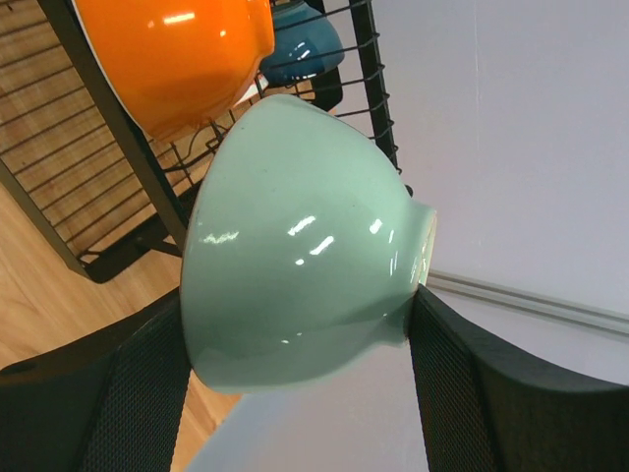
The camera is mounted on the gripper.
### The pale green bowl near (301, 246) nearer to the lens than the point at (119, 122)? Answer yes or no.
yes

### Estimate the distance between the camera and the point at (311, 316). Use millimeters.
126 mm

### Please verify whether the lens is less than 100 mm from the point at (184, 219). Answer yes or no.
no

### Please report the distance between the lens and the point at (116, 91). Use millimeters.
151 mm

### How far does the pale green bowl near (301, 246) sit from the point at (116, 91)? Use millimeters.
91 mm

